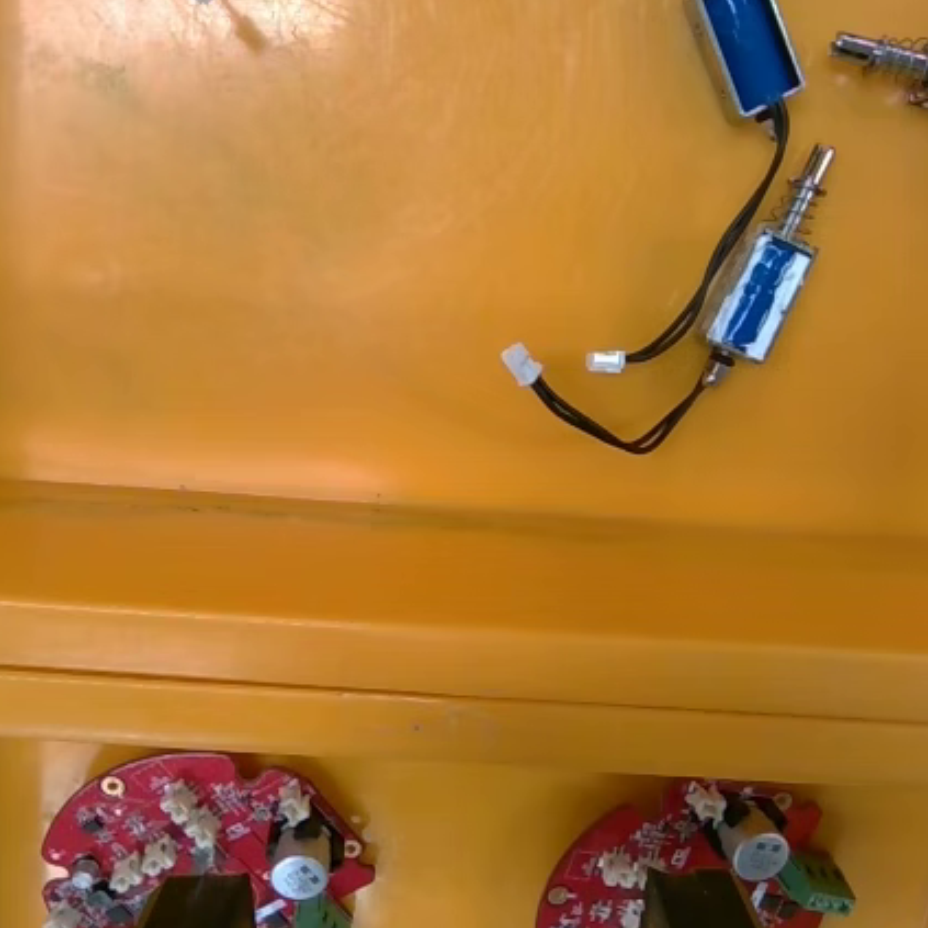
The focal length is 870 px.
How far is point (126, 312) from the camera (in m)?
0.218
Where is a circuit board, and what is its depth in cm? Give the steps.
Position in the image: (123, 828)
Edges: (42, 848), (374, 876)
Span in pixels = √((374 - 42)² + (876 - 848)²) = 333 px
Real span ≈ 9.5 cm
Distance = focal length × real span / span in pixels = 870 × 9.5 / 333 = 24.8 cm
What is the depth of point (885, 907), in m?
0.264
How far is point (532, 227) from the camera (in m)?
0.212
